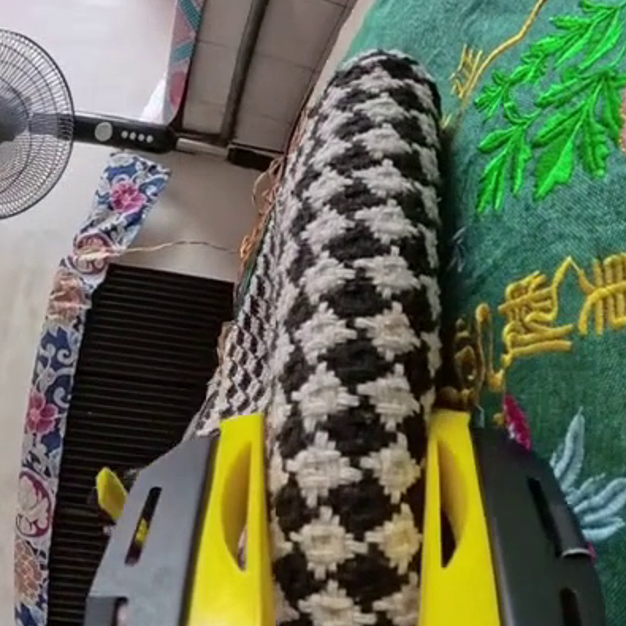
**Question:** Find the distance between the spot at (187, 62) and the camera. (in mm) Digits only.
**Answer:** 1361

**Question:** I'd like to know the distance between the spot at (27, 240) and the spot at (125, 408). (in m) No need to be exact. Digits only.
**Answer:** 0.76

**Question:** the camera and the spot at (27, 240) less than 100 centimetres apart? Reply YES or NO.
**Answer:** NO

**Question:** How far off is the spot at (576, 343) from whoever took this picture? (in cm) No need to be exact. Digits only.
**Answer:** 12

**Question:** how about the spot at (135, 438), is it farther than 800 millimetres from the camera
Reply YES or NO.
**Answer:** YES

